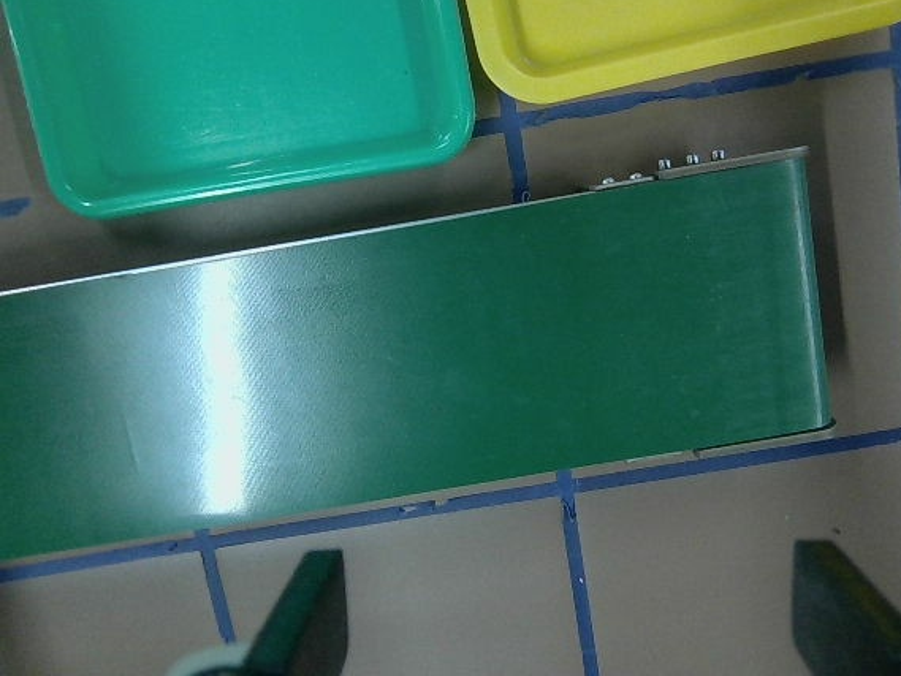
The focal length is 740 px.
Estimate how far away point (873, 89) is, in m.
0.443
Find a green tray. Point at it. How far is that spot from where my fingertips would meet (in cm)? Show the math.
Where the fingertips would meet: pixel (564, 561), depth ≈ 16.0 cm
Green tray: pixel (216, 57), depth ≈ 43.6 cm
Forward = object depth - fingertip depth = 43.6 - 16.0 = 27.6 cm
Right of the fingertips ≈ -18.6 cm
Down from the fingertips ≈ -19.9 cm
Straight-line distance = √(forward² + right² + down²) = √(27.6² + (-18.6)² + (-19.9)²) = 38.8 cm
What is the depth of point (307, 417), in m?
0.402
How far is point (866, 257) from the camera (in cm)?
46.1
